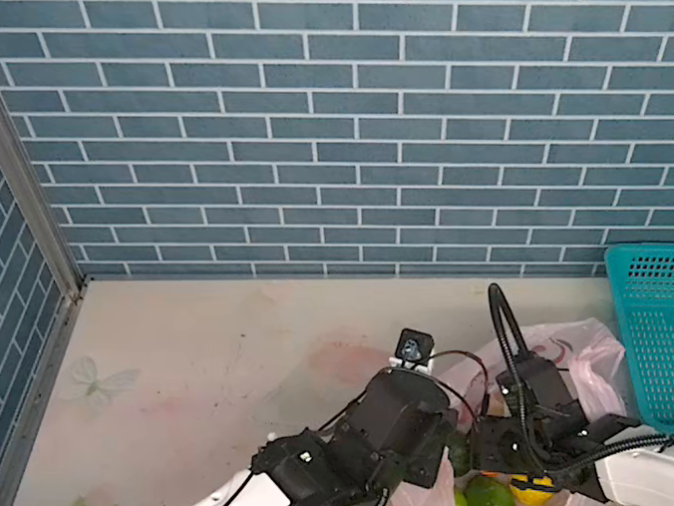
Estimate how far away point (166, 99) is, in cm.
102.0
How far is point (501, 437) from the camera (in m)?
0.863
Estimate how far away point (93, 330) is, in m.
1.181
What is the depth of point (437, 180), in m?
1.133
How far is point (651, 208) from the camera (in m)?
1.170
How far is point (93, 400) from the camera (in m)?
1.084
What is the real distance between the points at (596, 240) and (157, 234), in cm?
72.8
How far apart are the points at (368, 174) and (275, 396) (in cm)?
36.4
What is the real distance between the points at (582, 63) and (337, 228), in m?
0.446
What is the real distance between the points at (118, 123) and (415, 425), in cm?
72.7
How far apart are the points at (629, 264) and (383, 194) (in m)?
0.405
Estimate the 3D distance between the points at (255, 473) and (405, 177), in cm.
68.4
